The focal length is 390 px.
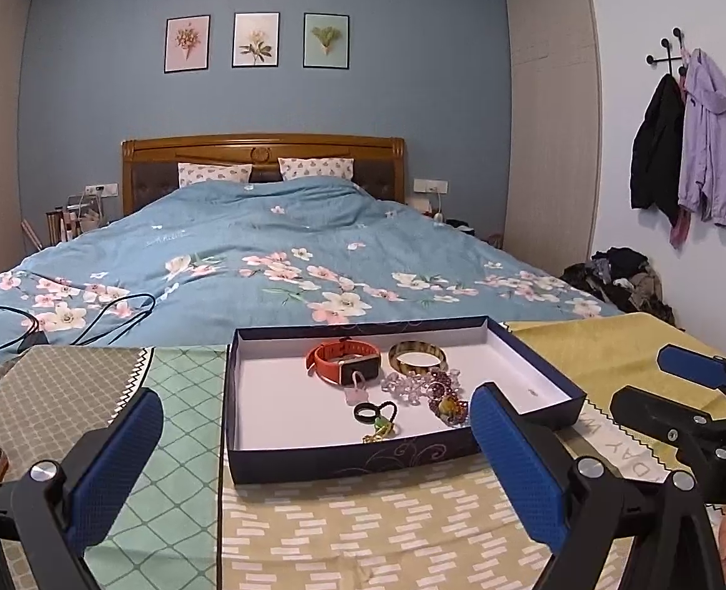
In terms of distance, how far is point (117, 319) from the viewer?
25.88 inches

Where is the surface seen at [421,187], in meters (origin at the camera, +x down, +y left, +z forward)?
(-0.726, -0.407, 2.542)

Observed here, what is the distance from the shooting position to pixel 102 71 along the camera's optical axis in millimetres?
1777

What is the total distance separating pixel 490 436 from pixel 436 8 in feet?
9.63

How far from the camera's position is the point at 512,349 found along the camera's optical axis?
0.41 m

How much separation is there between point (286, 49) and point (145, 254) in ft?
5.92

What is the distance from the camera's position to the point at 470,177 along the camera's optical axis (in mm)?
2604

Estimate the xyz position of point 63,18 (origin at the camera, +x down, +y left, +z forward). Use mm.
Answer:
(-1955, 2029, 1522)

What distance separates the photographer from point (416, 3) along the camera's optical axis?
6.886 ft

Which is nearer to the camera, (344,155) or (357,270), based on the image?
(357,270)

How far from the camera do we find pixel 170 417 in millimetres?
278

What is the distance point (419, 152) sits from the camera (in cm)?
246.1

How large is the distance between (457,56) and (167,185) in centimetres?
215.0

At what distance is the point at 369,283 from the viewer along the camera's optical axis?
94.7cm

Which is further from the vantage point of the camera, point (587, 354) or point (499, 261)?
point (499, 261)

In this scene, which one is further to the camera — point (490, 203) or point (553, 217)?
point (490, 203)

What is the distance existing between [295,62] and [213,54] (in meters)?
0.53

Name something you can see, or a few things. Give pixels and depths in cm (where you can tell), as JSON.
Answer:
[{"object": "green-gold charm", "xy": [381, 431], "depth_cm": 29.1}, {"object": "dark blue box tray", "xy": [349, 462], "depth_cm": 24.0}, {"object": "blue floral cover", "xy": [250, 265], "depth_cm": 80.5}, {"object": "gold bangle", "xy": [416, 357]}, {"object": "orange watch", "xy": [343, 363], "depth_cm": 34.6}]
